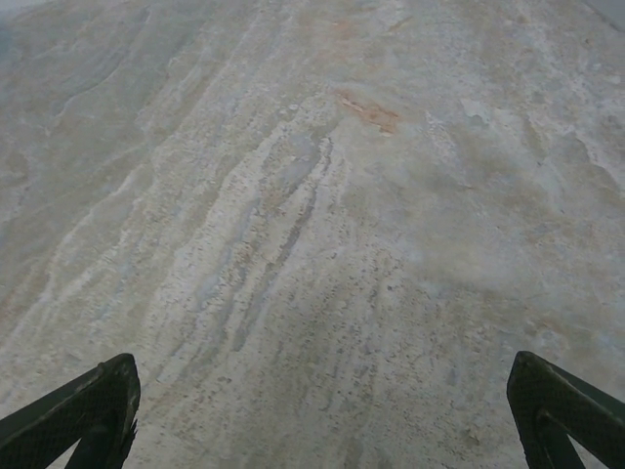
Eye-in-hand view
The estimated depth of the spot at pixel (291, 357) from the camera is 155mm.
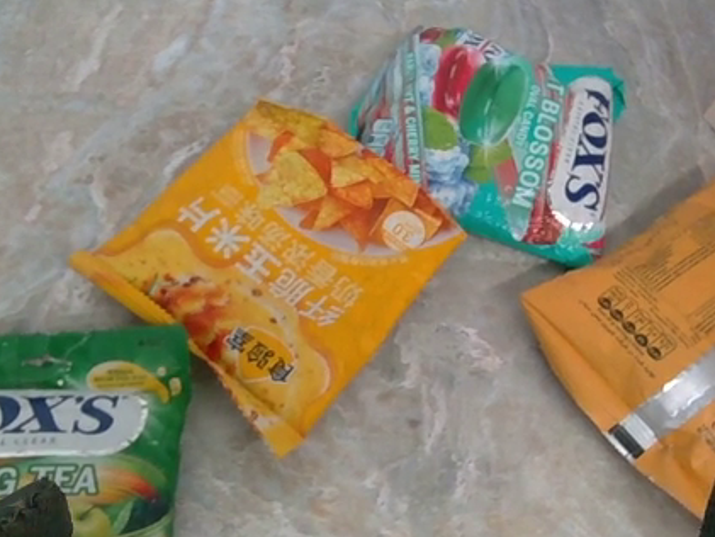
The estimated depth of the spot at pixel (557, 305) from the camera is 305mm.
